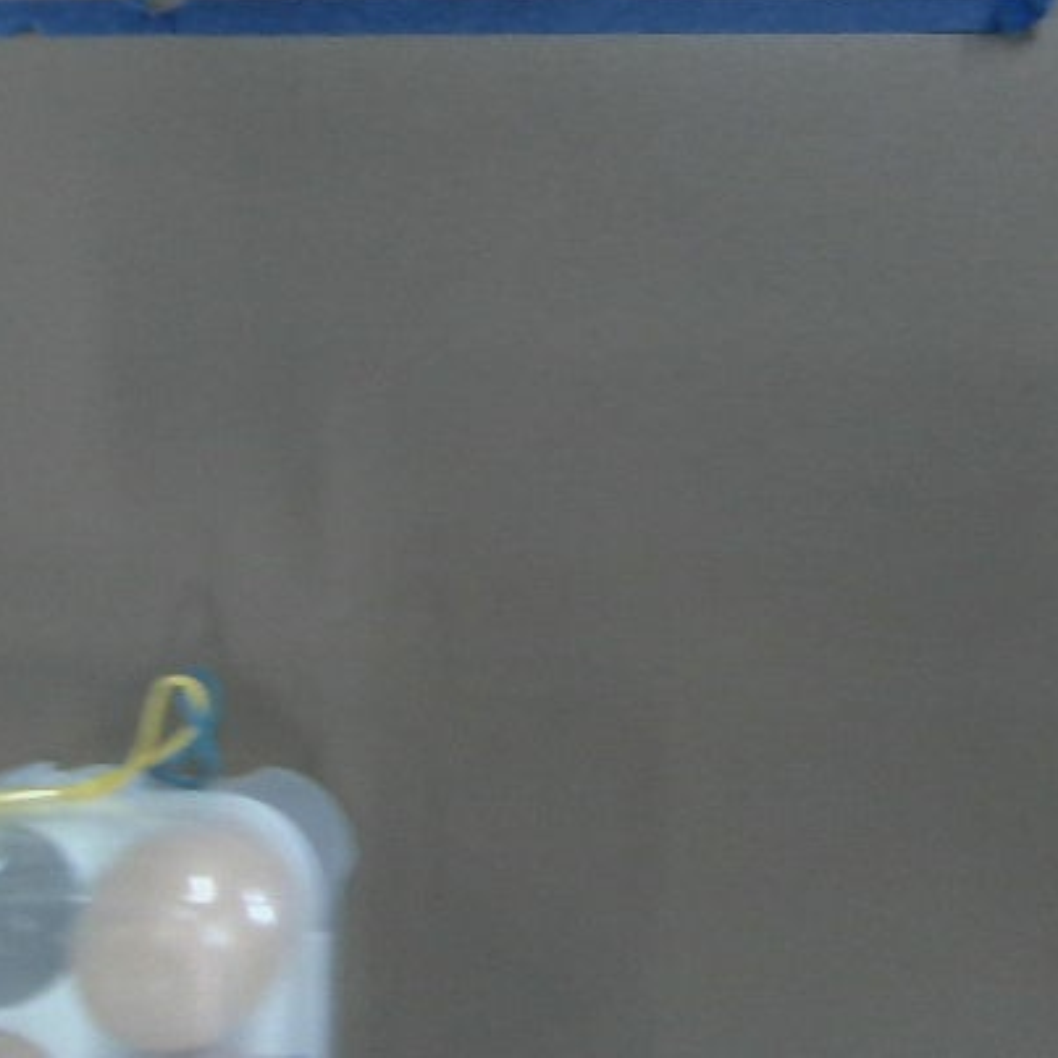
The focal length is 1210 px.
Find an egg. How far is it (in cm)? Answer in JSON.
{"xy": [192, 920], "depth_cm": 23.8}
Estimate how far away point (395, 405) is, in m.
0.289
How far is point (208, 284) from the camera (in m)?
0.294
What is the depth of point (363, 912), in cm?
28.6
